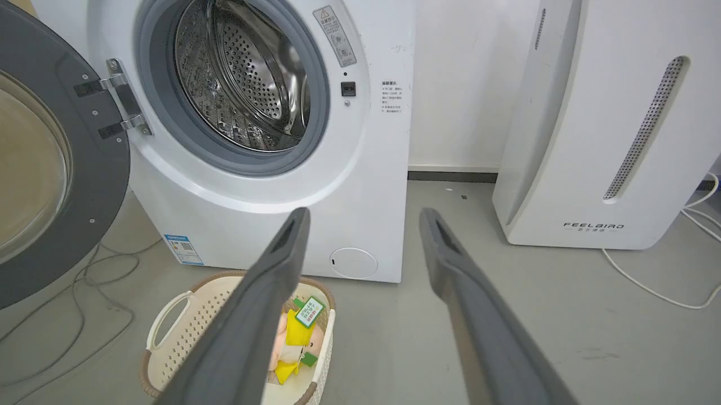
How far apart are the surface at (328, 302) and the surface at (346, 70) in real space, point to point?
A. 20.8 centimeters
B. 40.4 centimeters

B. 40.4 centimeters

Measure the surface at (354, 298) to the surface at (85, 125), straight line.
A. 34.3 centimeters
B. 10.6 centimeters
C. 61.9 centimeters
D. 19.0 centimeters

C. 61.9 centimeters

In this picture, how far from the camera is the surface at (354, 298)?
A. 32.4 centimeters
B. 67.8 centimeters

B. 67.8 centimeters

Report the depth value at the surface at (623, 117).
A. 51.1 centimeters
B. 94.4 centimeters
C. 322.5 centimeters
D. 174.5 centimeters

A. 51.1 centimeters

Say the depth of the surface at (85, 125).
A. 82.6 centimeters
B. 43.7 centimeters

B. 43.7 centimeters

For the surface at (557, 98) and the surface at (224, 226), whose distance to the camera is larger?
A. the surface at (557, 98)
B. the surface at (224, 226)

B. the surface at (224, 226)

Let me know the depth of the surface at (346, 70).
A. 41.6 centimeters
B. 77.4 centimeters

A. 41.6 centimeters

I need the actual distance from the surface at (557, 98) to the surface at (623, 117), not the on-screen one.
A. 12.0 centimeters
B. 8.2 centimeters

A. 12.0 centimeters

